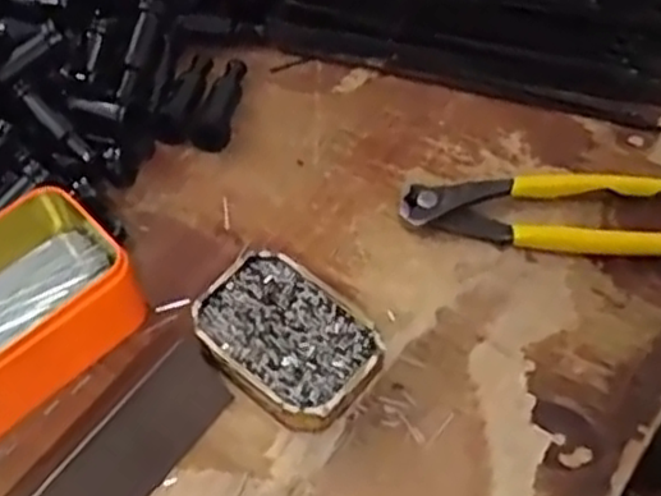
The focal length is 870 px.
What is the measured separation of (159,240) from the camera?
47.0 cm

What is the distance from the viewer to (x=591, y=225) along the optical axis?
463mm

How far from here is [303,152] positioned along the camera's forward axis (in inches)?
19.65

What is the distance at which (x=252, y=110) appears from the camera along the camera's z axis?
20.56 inches

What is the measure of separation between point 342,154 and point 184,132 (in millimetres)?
91

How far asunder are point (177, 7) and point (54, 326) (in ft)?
0.786

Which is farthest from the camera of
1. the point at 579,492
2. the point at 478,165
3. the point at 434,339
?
the point at 478,165

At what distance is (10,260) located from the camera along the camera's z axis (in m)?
0.442

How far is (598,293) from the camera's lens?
0.437 metres

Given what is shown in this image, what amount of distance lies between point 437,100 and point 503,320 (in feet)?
0.488

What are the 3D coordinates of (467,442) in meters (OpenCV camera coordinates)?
(0.062, 0.088, 0.400)

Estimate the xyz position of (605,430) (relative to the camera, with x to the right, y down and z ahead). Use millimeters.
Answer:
(122, 81, 394)

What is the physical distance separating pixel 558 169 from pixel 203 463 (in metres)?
0.238

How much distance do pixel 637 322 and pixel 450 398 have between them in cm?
10.0

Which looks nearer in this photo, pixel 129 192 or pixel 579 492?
pixel 579 492

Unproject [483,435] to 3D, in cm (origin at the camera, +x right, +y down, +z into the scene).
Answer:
(6.9, 8.5, 40.1)

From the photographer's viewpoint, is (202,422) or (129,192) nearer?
(202,422)

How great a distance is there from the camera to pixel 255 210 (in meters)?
0.477

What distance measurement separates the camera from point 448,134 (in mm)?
498

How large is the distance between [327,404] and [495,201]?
0.487ft

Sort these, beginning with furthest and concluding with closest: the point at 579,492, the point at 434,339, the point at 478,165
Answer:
1. the point at 478,165
2. the point at 434,339
3. the point at 579,492

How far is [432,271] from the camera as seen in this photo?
0.452 m

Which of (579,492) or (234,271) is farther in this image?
(234,271)
